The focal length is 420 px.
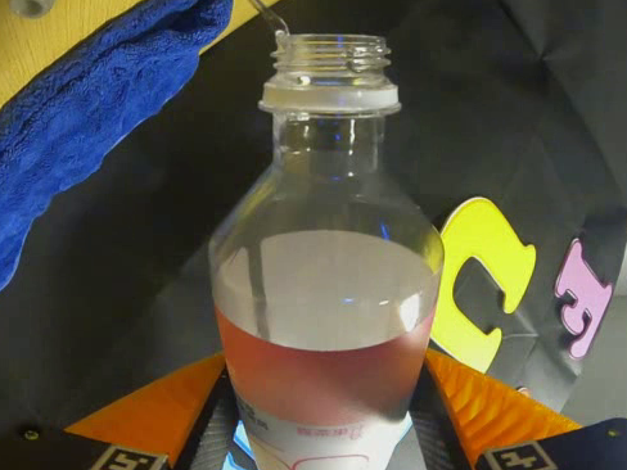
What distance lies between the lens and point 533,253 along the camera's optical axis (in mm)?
789

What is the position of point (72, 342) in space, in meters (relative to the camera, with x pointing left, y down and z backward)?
(0.264, 0.146, -0.389)

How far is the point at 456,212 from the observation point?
0.65 meters

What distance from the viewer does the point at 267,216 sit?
90 mm

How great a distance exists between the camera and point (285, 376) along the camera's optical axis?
0.09 meters

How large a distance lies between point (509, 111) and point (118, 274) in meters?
0.73

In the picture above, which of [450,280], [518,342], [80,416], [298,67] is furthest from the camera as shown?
[518,342]

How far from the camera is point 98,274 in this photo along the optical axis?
41.1 centimetres

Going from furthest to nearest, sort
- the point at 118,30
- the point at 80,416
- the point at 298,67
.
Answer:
the point at 80,416, the point at 118,30, the point at 298,67

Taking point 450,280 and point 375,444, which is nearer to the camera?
point 375,444

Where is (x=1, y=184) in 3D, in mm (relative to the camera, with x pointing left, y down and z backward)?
(180, -24, -186)

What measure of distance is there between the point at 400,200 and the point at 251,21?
554mm

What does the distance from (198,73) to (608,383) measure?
282.9cm

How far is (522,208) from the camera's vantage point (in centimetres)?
74.9

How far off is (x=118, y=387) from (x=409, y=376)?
16.55 inches

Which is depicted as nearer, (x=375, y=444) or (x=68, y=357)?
(x=375, y=444)

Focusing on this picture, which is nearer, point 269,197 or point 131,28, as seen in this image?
point 269,197

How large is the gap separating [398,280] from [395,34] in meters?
0.60

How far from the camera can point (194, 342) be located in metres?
0.45

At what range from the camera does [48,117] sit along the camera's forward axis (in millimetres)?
185

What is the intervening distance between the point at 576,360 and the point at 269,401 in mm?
1150

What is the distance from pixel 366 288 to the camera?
8.5cm

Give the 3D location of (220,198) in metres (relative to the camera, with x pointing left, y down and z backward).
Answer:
(0.112, -0.048, -0.484)
